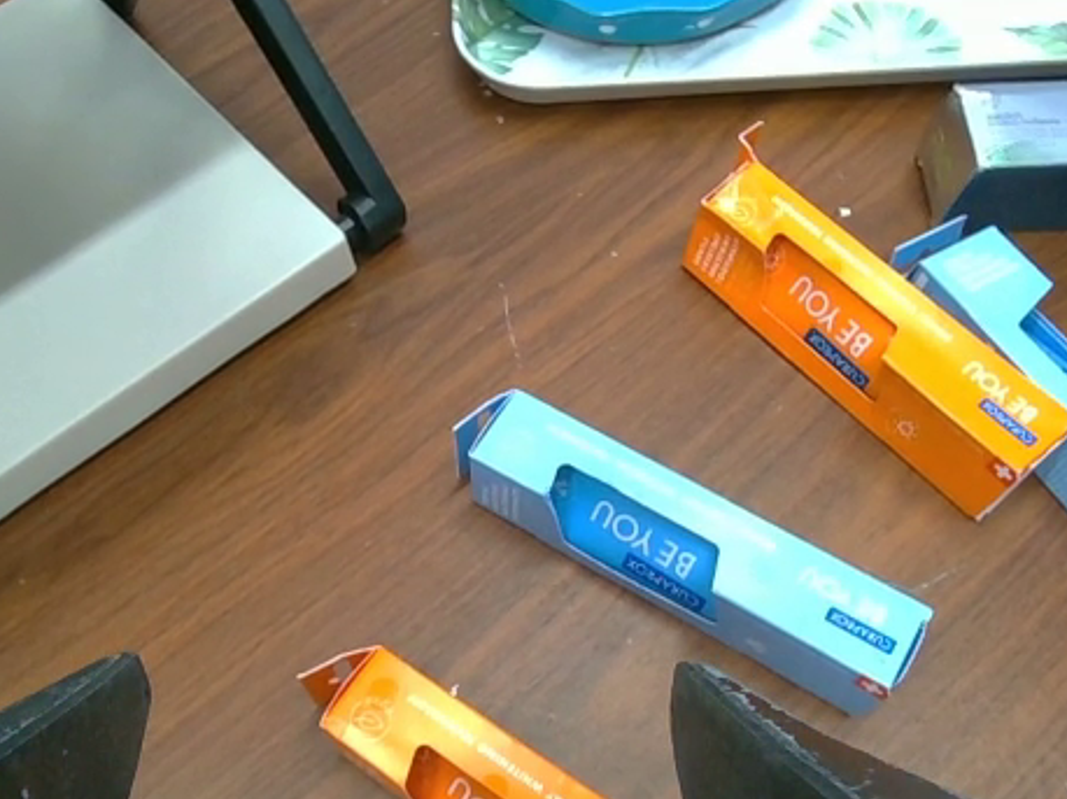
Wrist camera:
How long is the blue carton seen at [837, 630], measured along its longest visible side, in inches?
The longest measurement of the blue carton seen at [837, 630] is around 6.7 inches.
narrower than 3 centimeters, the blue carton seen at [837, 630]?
no
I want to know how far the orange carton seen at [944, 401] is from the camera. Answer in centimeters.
From the lens, the orange carton seen at [944, 401] is about 31.8 centimeters away.
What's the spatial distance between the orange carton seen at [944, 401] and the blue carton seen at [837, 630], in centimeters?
Going straight from the orange carton seen at [944, 401] to the blue carton seen at [837, 630] covers 9.8 centimeters.
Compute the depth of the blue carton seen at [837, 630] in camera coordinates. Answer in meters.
The camera sees the blue carton seen at [837, 630] at a depth of 0.287 meters.
